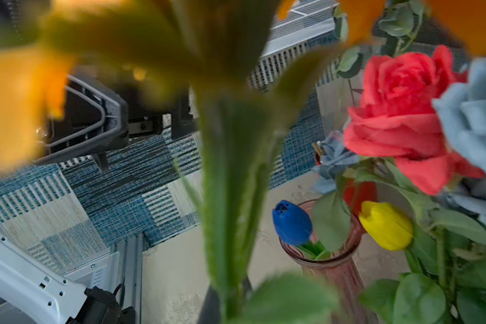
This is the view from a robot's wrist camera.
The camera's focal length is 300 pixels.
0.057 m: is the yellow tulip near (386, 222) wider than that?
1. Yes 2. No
2
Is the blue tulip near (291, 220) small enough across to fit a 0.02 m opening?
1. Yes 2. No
2
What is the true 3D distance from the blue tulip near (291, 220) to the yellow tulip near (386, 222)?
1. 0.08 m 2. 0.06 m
1
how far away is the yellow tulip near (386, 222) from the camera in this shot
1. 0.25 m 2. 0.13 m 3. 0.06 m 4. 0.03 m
1
